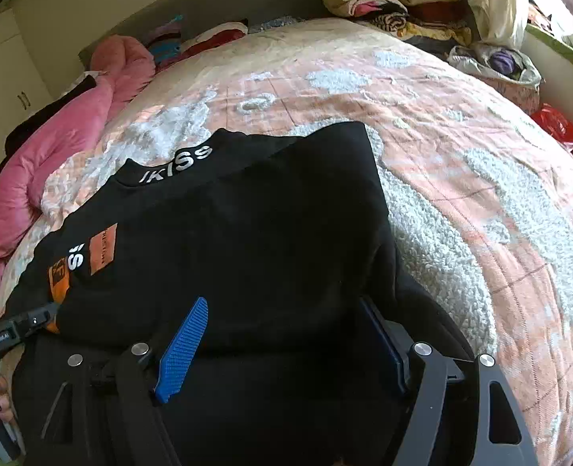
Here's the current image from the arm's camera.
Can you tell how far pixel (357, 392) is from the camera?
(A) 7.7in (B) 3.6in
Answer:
B
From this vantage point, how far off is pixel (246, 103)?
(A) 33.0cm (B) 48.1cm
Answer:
A
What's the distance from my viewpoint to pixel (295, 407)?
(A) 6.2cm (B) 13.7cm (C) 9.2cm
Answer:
C
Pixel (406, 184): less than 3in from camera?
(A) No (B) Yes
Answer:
A
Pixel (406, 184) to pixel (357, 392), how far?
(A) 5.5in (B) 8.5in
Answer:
A
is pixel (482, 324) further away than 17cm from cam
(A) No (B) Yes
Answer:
A
